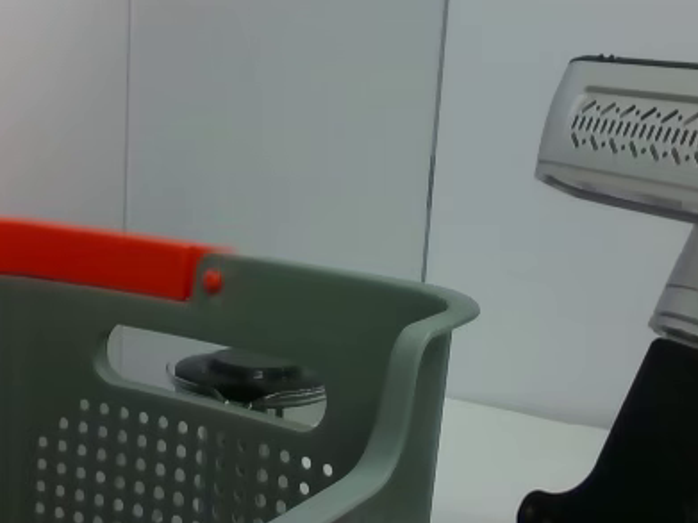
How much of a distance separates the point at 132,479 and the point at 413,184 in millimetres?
488

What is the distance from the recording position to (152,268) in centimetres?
43.7

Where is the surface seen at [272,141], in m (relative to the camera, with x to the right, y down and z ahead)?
(-0.063, -0.098, 0.886)

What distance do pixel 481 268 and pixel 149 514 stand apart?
496mm

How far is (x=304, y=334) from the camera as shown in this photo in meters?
0.403

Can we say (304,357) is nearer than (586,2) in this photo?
Yes

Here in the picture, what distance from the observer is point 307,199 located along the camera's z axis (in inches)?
35.35

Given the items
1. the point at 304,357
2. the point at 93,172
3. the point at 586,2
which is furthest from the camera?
the point at 586,2

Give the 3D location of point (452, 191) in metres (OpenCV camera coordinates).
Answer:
(0.084, -0.057, 0.892)

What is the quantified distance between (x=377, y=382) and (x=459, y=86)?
1.741 feet

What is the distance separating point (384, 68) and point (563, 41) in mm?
137

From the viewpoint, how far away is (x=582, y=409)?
0.876 meters

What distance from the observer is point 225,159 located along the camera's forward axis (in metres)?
0.897

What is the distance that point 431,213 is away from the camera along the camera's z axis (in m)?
0.901

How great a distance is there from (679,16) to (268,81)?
310 mm

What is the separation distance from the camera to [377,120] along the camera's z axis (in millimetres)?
876

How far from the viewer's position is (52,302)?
0.454 m

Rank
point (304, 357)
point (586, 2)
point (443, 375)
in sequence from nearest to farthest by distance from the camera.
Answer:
point (443, 375) → point (304, 357) → point (586, 2)

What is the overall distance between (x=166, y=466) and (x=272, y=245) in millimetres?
482

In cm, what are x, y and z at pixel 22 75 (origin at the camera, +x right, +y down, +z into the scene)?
(-15.0, -8.5, 49.8)

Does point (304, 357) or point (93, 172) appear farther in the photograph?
point (93, 172)

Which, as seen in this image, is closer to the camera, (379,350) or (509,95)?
(379,350)

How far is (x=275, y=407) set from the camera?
1.682 ft
